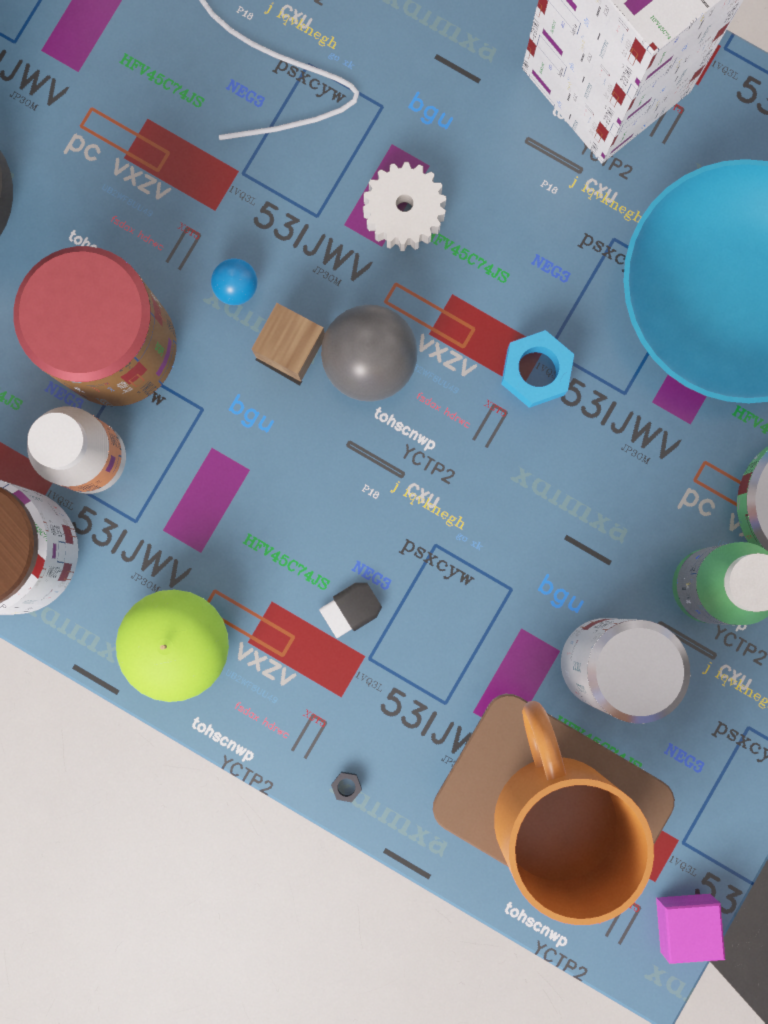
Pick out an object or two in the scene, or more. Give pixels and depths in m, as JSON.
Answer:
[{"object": "can", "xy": [94, 326], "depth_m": 0.829}]

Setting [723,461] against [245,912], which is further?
[245,912]

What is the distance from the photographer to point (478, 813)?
2.787 ft

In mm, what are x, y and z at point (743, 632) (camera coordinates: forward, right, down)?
(926, 215, 72)

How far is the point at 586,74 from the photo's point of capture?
0.858m

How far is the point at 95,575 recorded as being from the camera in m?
0.931

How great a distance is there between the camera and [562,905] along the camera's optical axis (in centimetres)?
77.0

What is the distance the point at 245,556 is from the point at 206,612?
0.059 metres

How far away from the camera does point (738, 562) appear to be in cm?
80.6

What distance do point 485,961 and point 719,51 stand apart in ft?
3.730

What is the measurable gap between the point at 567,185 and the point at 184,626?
1.161 feet

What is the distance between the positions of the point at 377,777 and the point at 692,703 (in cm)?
19.3

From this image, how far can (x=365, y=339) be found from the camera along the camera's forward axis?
2.892ft

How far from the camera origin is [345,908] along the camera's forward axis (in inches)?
69.39

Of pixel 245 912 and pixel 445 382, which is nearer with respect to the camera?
pixel 445 382

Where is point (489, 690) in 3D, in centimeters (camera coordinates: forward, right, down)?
(92.5, 6.3, 10.7)

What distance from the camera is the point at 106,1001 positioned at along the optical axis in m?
1.758

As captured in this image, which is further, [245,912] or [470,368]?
[245,912]
